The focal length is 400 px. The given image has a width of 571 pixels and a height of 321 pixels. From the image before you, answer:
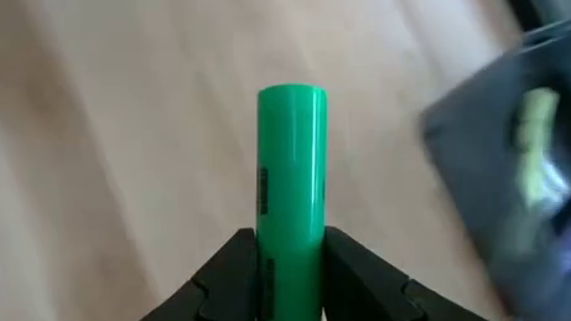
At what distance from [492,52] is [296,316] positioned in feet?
0.962

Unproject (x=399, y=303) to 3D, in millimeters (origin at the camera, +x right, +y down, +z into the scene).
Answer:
(18, 23, 66)

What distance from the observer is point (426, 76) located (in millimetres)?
287

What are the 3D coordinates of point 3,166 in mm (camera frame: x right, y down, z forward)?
(-138, 3, 184)

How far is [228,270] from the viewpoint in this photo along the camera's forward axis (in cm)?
7.8

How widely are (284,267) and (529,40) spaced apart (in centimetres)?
19.4

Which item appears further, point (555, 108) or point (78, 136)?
point (555, 108)

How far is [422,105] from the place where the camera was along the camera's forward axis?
0.917ft

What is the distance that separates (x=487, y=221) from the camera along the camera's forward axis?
247 millimetres

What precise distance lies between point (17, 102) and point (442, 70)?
0.266 m

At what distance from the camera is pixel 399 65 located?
28.2cm

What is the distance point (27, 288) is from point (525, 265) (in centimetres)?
26.1

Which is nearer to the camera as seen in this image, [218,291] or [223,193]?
[218,291]

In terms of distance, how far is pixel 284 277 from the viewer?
3.55 inches

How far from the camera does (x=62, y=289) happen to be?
18.1 centimetres

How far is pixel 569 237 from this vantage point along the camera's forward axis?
0.891ft

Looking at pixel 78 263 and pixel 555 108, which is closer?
pixel 78 263

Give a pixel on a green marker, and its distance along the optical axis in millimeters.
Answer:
(290, 187), 92 millimeters
